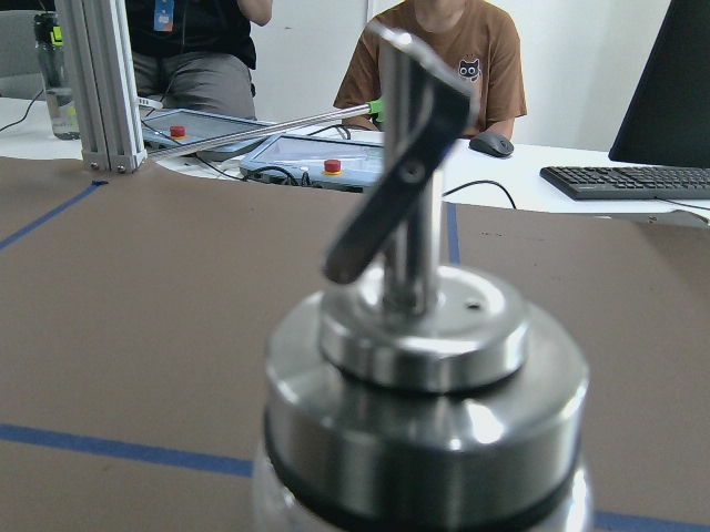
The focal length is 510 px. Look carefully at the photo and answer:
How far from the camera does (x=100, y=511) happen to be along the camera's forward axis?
0.778ft

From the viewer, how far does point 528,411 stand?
0.416 feet

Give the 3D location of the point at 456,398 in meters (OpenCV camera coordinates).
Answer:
(0.025, 0.033, 0.128)

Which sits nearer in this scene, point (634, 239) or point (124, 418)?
point (124, 418)

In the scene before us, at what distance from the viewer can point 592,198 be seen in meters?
0.928

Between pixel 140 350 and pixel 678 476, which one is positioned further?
pixel 140 350

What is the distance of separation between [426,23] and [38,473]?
1.475m

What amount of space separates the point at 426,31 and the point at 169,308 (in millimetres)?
1322

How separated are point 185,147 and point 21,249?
51.7 cm

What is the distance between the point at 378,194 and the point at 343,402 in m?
0.053

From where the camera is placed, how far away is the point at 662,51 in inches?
23.33

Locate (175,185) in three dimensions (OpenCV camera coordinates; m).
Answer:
(-0.208, -0.091, 0.593)

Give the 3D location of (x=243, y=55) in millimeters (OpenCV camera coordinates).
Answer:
(-350, -646, 1589)

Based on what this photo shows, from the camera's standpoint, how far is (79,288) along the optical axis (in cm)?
39.6

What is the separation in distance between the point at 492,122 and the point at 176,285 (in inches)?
50.65

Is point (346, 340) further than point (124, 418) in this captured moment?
No

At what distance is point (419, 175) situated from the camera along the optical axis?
4.86 inches

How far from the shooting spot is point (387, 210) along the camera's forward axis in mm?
127

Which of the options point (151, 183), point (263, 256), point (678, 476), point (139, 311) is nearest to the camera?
point (678, 476)

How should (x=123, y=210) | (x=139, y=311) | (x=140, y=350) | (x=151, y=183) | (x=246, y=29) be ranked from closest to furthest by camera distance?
(x=140, y=350)
(x=139, y=311)
(x=123, y=210)
(x=151, y=183)
(x=246, y=29)

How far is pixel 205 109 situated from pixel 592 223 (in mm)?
1084

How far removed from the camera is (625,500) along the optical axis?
0.858ft

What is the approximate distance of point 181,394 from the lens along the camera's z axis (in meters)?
0.307
